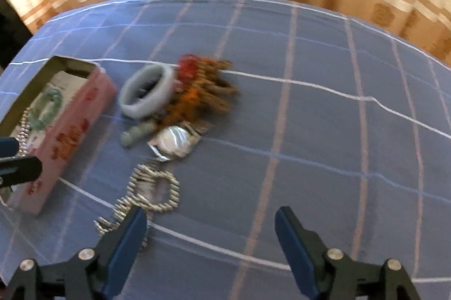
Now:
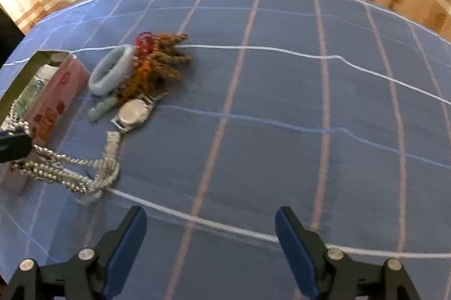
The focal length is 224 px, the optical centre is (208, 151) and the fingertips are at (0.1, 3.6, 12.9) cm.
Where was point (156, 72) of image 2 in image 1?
[205, 103]
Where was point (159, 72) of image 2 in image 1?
[208, 103]
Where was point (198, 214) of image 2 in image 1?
[251, 253]
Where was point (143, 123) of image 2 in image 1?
[186, 155]
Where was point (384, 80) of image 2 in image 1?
[410, 122]
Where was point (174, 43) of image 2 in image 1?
[218, 69]
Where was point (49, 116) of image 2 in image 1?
[72, 134]
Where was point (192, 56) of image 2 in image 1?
[235, 85]
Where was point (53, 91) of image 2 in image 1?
[78, 107]
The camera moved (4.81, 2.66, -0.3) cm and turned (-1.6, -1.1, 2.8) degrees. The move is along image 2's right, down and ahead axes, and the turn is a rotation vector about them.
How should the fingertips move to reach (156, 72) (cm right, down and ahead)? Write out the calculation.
Match in image 1: (205, 103)
Lens distortion: small
With the camera's turn undone = (205, 103) rotated by (1.6, 1.1, -2.8) degrees = (207, 97)
Parallax in x = 207 - 156 = 51 px
Pixels from centre = 207 - 208 = -1 px
Depth = (focal length * move right - pixels from centre * move ahead) / parallax = (224 * 4.81 - (-1) * (-0.3)) / 51 = (1077.44 - 0.3) / 51 = 1077.14 / 51 = 21.1 cm
Right of the camera ≈ -5.2 cm
Down from the camera ≈ -8.0 cm
Offset = (right, down, depth) - fingertips = (-5.2, -8.0, 21.1) - (0.1, 3.6, 12.9) = (-5.3, -11.6, 8.2) cm
Would the fingertips close on that exact spot? no
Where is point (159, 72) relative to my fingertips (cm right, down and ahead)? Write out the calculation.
Match in image 1: (208, 103)
Lens distortion: small
With the camera's turn undone = (208, 103) rotated by (1.6, 1.1, -2.8) degrees = (210, 96)
Parallax in x = 210 - 159 = 51 px
Pixels from centre = 210 - 208 = 2 px
Depth = (focal length * move right - pixels from centre * move ahead) / parallax = (224 * 4.81 - 2 * (-0.3)) / 51 = (1077.44 - (-0.6)) / 51 = 1078.04 / 51 = 21.1 cm
Right of the camera ≈ -5.0 cm
Down from the camera ≈ -8.1 cm
Offset = (right, down, depth) - fingertips = (-5.0, -8.1, 21.1) - (0.1, 3.6, 12.9) = (-5.1, -11.7, 8.2) cm
Would the fingertips close on that exact spot? no
